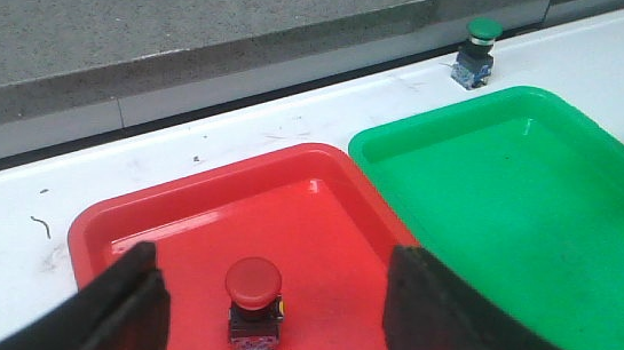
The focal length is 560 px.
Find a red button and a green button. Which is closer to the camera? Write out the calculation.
Red button: at (253, 277), depth: about 37.9 cm
Green button: at (482, 28), depth: about 64.4 cm
Depths: 37.9 < 64.4
Closer to the camera: red button
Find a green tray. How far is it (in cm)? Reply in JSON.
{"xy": [505, 180], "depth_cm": 56.3}
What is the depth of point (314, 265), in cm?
47.9
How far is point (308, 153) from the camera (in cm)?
54.4
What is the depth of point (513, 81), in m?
0.693
